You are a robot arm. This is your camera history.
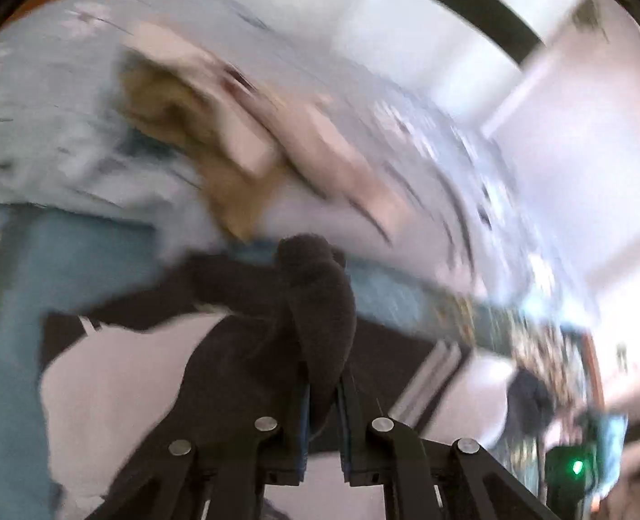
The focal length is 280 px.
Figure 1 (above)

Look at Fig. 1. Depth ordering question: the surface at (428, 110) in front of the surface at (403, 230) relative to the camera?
no
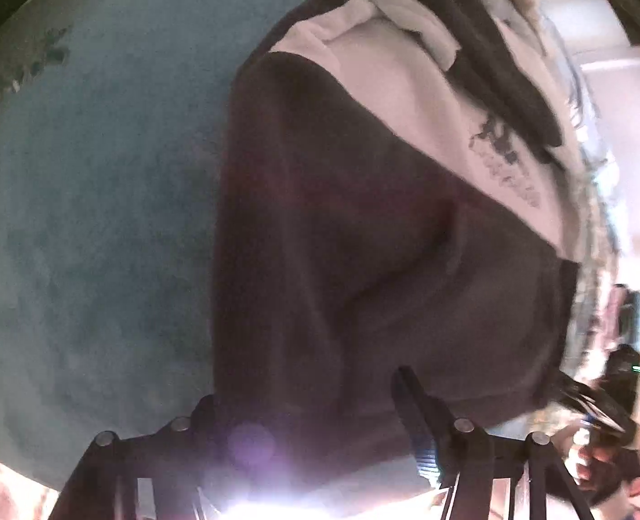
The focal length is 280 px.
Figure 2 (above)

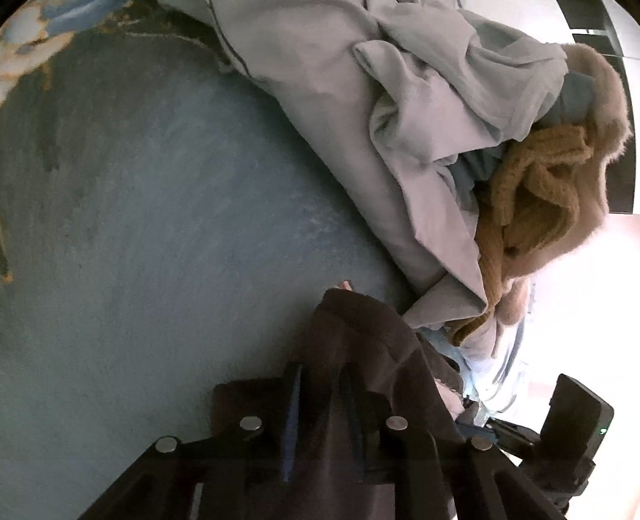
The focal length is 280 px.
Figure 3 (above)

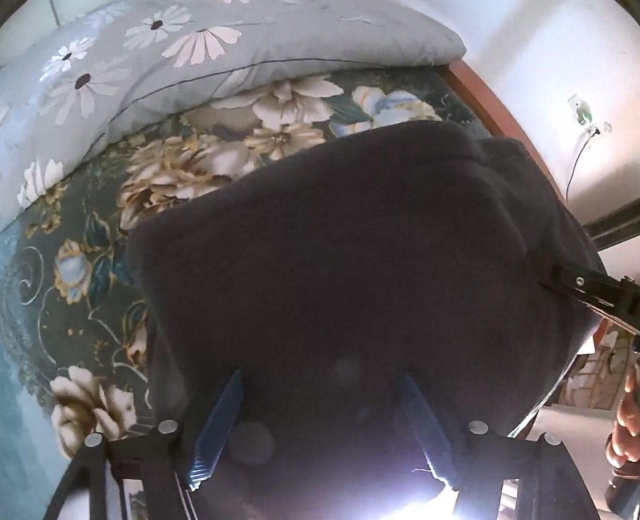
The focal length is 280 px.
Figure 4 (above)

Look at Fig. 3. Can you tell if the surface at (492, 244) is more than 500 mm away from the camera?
no
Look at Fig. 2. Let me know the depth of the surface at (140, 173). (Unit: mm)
110 mm
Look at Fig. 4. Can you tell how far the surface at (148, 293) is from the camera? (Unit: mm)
123 mm
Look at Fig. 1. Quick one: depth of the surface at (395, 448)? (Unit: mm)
58 mm
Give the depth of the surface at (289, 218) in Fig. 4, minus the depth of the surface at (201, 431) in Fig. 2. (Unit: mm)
70 mm
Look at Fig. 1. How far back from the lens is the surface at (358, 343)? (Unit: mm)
289 mm
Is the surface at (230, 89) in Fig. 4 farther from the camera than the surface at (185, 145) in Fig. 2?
yes
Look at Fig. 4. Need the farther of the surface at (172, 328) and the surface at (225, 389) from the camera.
the surface at (172, 328)
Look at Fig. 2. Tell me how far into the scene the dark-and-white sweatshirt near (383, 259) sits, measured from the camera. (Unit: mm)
150 mm
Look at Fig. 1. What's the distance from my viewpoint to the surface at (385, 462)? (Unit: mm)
59 mm
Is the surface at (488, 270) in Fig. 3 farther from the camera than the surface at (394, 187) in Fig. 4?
yes
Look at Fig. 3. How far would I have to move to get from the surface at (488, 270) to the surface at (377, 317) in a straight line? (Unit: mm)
162 mm
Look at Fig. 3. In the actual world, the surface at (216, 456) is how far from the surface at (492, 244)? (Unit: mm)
263 mm
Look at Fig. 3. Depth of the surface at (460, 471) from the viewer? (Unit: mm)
55 mm
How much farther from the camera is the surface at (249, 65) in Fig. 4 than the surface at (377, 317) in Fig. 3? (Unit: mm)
199 mm
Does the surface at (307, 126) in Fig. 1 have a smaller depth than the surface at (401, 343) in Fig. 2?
no
